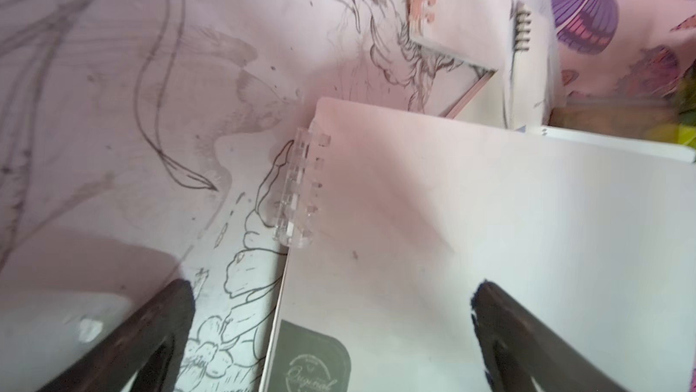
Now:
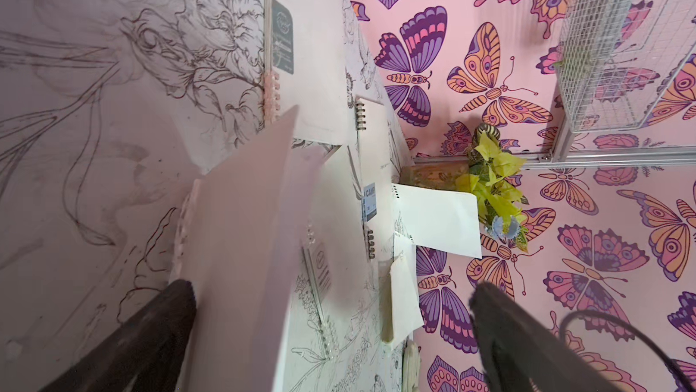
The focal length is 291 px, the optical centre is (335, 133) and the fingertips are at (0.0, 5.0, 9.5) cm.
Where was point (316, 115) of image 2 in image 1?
[473, 22]
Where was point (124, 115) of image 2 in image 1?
out of view
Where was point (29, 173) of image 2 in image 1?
[78, 68]
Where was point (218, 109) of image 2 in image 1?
out of view
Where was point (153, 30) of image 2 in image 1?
out of view
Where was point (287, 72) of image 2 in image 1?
out of view
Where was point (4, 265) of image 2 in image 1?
[58, 213]
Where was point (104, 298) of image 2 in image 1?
[207, 261]
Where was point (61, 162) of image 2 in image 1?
[127, 54]
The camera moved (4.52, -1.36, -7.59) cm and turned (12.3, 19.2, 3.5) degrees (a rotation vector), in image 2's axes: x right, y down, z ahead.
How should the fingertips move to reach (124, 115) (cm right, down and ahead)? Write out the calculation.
In image 1: out of view, so can't triangulate
Depth ≈ 16.2 cm
Right of the camera = (x − centre x) × depth ÷ focal length = (124 − 335) × 16.2 ÷ 291 = -11.7 cm
Down from the camera = (y − centre y) × depth ÷ focal length = (115 − 133) × 16.2 ÷ 291 = -1.0 cm
Offset = (right, down, depth) − fingertips = (-11.7, -1.0, 16.2) − (0.0, 5.0, 9.5) = (-11.7, -6.0, 6.7) cm
If I closed now, would that point be between the fingertips? no
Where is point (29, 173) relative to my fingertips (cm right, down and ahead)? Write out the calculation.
In image 1: (78, 68)
Lens distortion: small
Without the rotation = (78, 68) rotated by (-12.3, -19.2, -3.5) degrees = (-173, 143)
Parallax in x = -173 − 29 = -202 px
Pixels from centre = -173 − 335 = -508 px
Depth = (focal length × move right − pixels from centre × move ahead) ÷ parallax = (291 × 4.52 − (-508) × (-7.59)) ÷ (-202) = (1315.32 − 3855.72) ÷ (-202) = -2540.4 ÷ (-202) = 12.6 cm
Right of the camera = (x − centre x) × depth ÷ focal length = (29 − 335) × 12.6 ÷ 291 = -13.2 cm
Down from the camera = (y − centre y) × depth ÷ focal length = (173 − 133) × 12.6 ÷ 291 = 1.7 cm
Offset = (right, down, depth) − fingertips = (-13.2, 1.7, 12.6) − (0.0, 5.0, 9.5) = (-13.2, -3.3, 3.1) cm
If I closed now, would that point be between the fingertips? no
